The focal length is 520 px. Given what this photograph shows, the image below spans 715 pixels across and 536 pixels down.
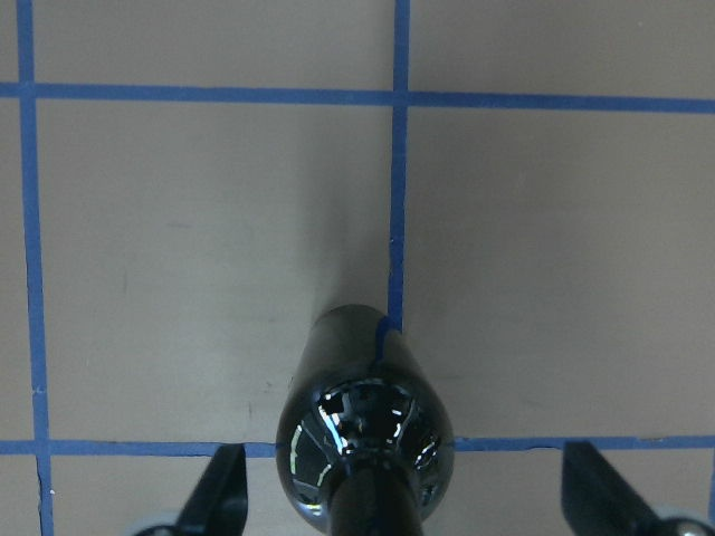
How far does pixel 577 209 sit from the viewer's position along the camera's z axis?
0.352 m

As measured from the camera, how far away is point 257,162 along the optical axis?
1.111 feet

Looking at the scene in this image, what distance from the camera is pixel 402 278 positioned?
352mm

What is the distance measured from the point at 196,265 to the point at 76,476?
17.0cm

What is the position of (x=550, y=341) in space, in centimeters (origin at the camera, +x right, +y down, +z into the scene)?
(13.1, 5.2, 36.1)

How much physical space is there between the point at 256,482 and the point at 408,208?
0.717ft

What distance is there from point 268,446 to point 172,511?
8.2 cm

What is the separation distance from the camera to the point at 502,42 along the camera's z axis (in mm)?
338

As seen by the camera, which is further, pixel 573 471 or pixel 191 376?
pixel 191 376

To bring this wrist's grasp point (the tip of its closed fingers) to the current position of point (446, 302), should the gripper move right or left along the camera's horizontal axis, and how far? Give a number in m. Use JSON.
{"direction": "right", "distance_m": 0.046}

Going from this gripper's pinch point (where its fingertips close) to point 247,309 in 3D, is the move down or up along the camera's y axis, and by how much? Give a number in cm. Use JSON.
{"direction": "up", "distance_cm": 2.9}

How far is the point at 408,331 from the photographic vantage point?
1.167 feet

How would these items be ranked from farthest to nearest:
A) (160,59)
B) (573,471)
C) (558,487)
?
(558,487)
(160,59)
(573,471)

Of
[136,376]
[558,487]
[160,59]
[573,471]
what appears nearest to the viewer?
[573,471]

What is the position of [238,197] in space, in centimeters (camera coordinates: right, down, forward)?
(-8.2, -4.6, 34.1)

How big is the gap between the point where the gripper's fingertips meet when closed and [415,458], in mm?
34

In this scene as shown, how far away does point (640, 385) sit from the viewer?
36.8 cm

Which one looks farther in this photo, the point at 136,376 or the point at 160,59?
the point at 136,376

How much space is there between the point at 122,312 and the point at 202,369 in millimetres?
65

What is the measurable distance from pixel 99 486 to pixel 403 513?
0.292m

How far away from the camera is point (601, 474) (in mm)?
125

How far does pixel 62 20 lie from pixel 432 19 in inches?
9.25

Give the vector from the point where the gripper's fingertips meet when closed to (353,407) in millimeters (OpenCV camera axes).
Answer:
(-15, -5, 35)

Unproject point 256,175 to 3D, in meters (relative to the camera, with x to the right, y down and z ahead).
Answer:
(-0.070, -0.060, 0.340)

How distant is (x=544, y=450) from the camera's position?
1.213 ft

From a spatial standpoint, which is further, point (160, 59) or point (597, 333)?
point (597, 333)

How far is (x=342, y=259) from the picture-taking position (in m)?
0.348
